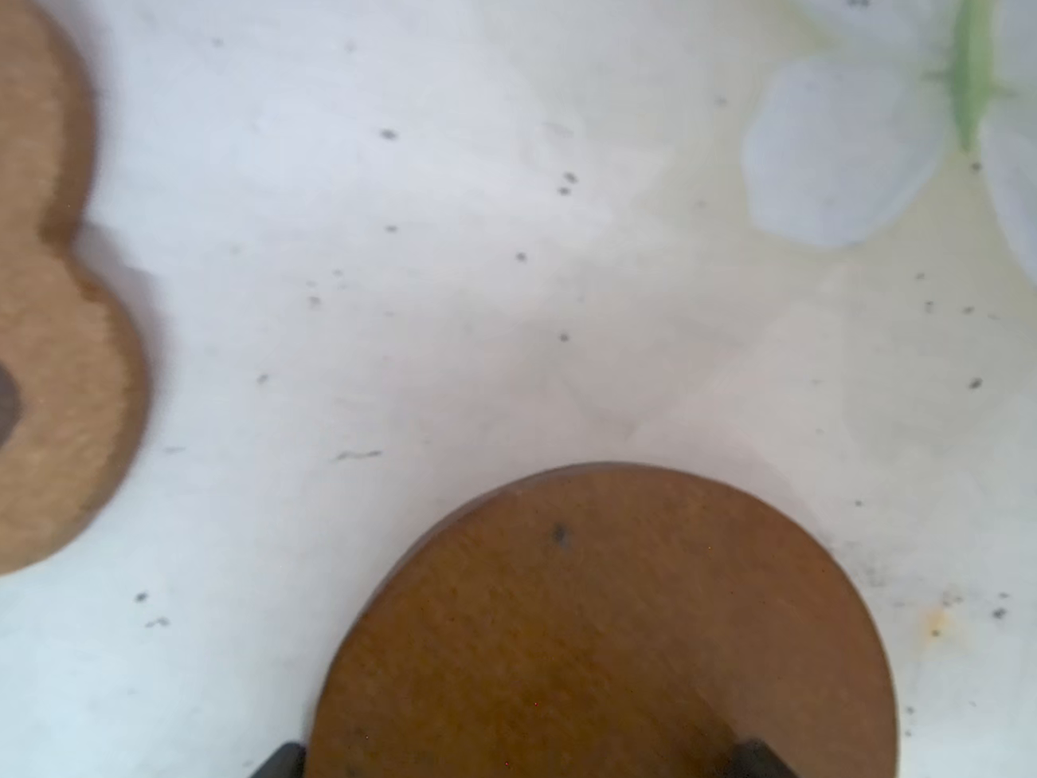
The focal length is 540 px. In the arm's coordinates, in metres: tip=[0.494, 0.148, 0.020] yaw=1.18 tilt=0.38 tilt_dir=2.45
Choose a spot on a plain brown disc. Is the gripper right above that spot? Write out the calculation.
Plain brown disc: pixel (597, 623)
Going straight down, the gripper lands at: (513, 773)
Offset right in the picture ≈ 0.013 m
Offset up in the picture ≈ 0.026 m
Picture right, in the arm's axes = (cos(yaw), sin(yaw)) = (cos(1.18), sin(1.18)) = (0.381, 0.925)
Picture up, in the arm's axes = (-sin(yaw), cos(yaw)) = (-0.925, 0.381)
Move = offset right × picture right + offset up × picture up = 0.013 × (0.381, 0.925) + 0.026 × (-0.925, 0.381) = (-0.019, 0.022) m
Target = tip + move = (0.494, 0.148) + (-0.019, 0.022) = (0.475, 0.170) m
Distance to move = √((-0.019)² + 0.022²) = 0.029 m
Lined up (within 0.02 m)? 0.029 ≥ 0.02, so no
